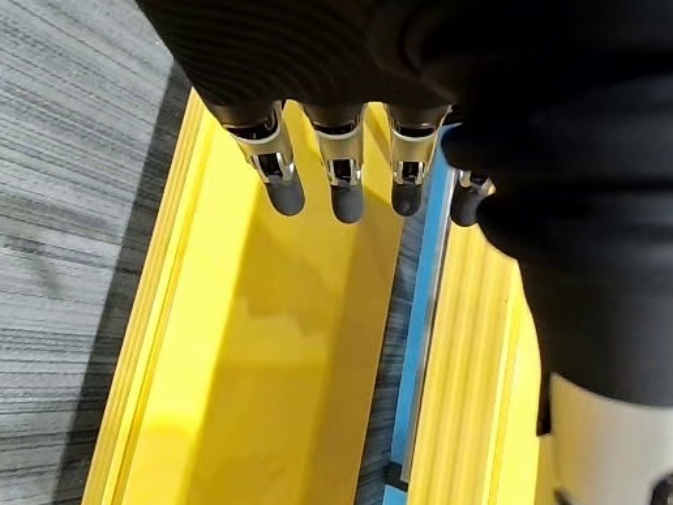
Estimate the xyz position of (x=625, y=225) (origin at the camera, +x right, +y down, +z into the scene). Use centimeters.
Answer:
(3.3, -0.3, 4.5)

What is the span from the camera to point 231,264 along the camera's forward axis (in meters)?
0.374

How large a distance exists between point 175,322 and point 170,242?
6.5cm

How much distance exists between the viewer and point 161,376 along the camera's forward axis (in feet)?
1.078

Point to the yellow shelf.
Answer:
[258,382]

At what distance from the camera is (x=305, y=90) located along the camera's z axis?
0.093 metres

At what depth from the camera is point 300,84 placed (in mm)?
91

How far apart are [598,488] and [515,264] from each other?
127 mm

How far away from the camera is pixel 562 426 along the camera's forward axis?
59 mm

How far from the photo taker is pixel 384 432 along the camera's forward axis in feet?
2.216

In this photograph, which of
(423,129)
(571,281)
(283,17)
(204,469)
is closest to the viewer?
(571,281)

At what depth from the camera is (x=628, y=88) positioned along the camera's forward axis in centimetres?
4.2

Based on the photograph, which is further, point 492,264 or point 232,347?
point 232,347

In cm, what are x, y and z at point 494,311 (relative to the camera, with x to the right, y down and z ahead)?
(6.9, 2.6, 17.2)

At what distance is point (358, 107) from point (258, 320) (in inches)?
12.22

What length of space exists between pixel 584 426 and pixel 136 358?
333 mm

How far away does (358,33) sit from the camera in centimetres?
7.2

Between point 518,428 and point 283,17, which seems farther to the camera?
point 518,428
